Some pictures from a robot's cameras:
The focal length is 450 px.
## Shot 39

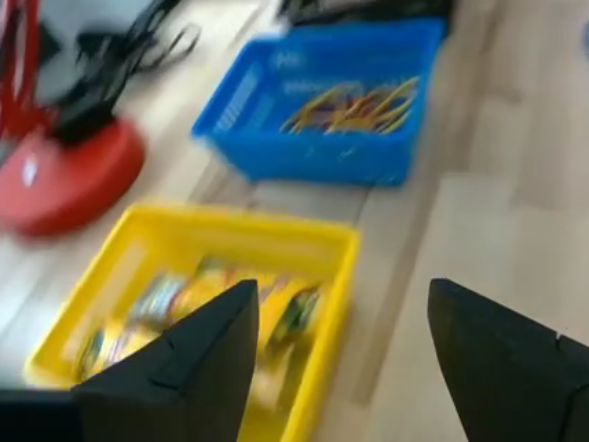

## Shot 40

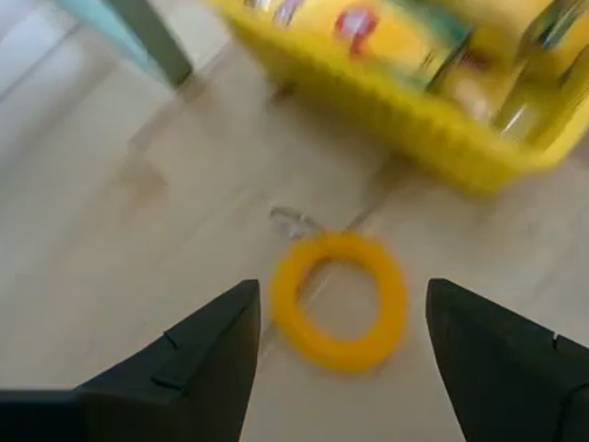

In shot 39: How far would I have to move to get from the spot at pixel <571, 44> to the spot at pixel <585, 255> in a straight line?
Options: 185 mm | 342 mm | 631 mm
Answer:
185 mm
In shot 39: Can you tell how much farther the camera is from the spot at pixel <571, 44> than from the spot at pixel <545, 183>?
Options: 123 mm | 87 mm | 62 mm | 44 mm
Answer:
62 mm
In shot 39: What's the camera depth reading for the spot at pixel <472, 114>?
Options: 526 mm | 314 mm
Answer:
314 mm
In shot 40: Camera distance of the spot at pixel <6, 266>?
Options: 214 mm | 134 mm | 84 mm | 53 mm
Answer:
214 mm
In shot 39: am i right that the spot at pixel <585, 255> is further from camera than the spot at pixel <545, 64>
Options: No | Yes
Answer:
No
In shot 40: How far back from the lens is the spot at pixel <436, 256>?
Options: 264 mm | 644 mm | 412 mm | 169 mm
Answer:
169 mm
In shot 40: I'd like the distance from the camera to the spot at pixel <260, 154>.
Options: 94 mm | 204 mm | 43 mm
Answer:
204 mm
